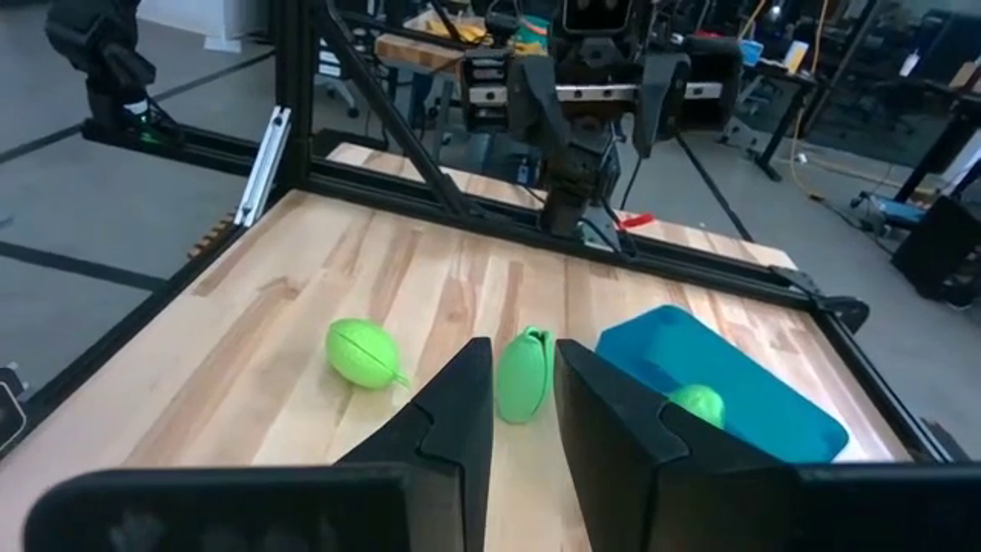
**side-to-side offset of the blue tupperware @ [662, 345] from fingertips
I need it in cm.**
right by 16.8

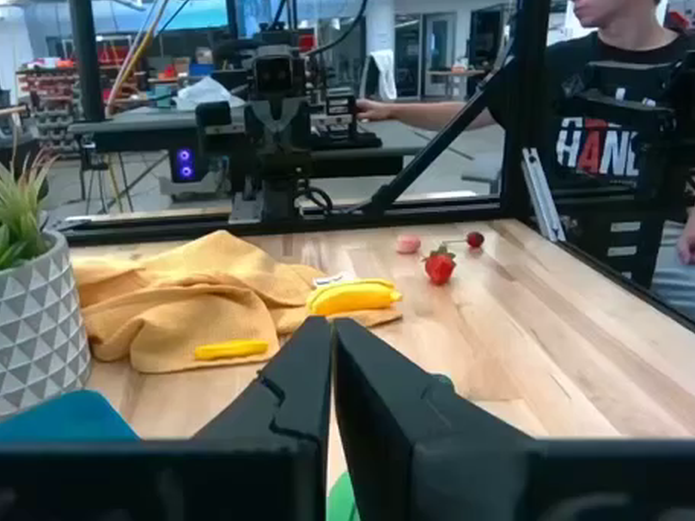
**side-to-side offset of the cloth @ [211, 293] from fingertips
I need it in cm.**
left by 8.1

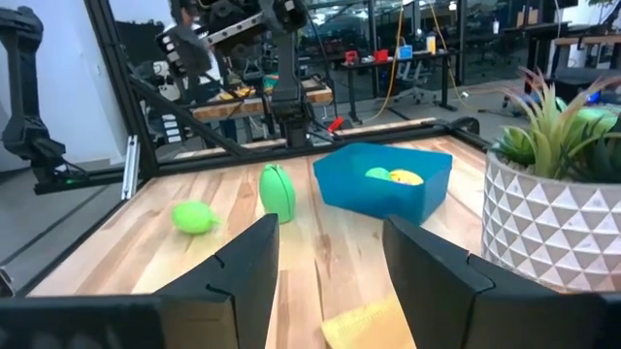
**side-to-side offset of the blue container @ [378, 198] from fingertips
I need it in cm.**
right by 8.5

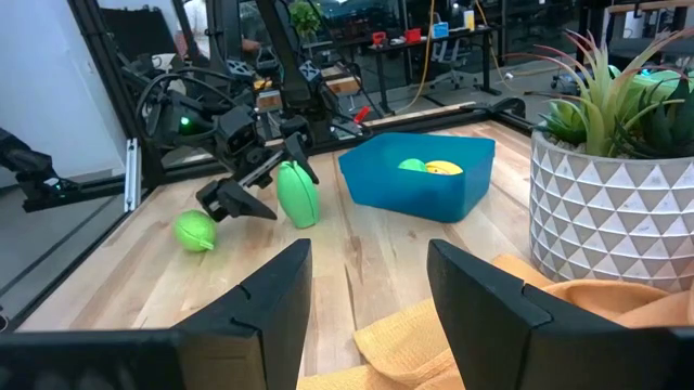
**side-to-side offset of the blue container @ [435, 196] from fingertips
I need it in cm.**
right by 9.4

